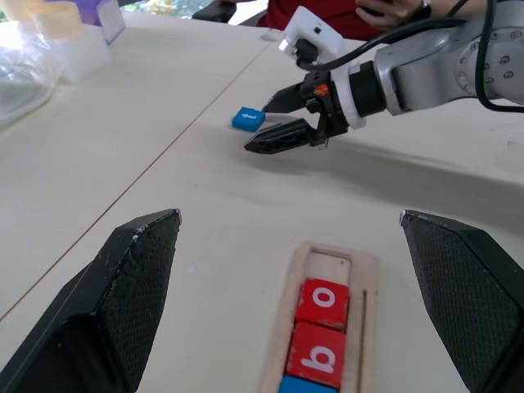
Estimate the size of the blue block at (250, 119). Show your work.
Actual span ~ 3.1 cm
Endpoints: (236, 116), (262, 123)
Span in pixels = sqrt((262 - 236)**2 + (123 - 116)**2) = 27 px
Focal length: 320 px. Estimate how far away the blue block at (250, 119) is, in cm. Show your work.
Distance from the camera = focal length * actual span / span in pixels = 320 * 3.1 / 27 = 36.7 cm
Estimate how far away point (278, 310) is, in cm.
21.7
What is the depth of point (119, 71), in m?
0.474
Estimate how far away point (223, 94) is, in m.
0.428
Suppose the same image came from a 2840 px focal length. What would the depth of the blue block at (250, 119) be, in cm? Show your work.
Distance from the camera = focal length * actual span / span in pixels = 2840 * 3.1 / 27 = 326.1 cm
